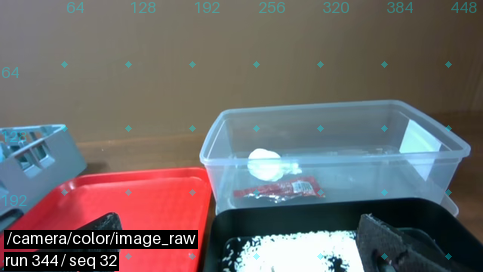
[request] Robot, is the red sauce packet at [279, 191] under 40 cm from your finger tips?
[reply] Yes
